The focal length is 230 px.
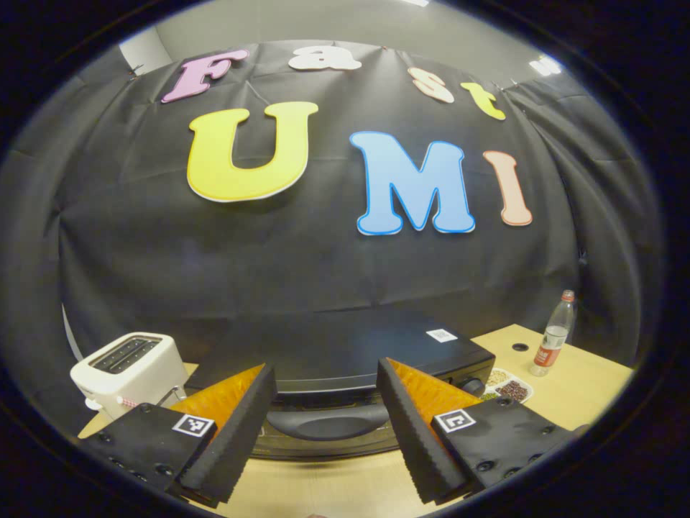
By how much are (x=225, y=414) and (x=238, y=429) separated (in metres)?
0.013

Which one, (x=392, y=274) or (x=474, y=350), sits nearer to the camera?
(x=474, y=350)

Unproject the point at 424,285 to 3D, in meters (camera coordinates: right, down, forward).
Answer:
(0.209, 0.077, 0.574)

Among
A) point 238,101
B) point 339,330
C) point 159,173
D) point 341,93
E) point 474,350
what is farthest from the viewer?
point 341,93

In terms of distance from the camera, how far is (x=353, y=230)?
0.530 metres

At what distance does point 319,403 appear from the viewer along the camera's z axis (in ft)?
0.570

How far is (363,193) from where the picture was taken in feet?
1.746

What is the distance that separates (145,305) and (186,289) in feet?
0.492

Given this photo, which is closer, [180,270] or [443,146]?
[180,270]

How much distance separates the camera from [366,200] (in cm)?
53.5

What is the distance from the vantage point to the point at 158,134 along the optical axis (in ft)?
1.351

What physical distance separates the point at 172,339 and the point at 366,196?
21.61 inches

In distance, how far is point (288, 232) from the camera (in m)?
0.494

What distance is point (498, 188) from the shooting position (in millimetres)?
636

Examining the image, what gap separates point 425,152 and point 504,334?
0.676 m

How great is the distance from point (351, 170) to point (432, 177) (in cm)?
23.4

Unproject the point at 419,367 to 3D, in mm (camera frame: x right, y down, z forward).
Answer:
(82, 129, 209)

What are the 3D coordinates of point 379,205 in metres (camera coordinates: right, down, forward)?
(0.085, -0.147, 0.542)

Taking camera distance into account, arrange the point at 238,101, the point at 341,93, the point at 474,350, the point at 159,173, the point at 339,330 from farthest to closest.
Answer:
the point at 341,93
the point at 238,101
the point at 159,173
the point at 339,330
the point at 474,350

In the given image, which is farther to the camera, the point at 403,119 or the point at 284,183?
the point at 403,119

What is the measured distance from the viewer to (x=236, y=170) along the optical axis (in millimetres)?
452

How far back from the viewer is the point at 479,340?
1.876ft

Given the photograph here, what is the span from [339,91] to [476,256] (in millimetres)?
705
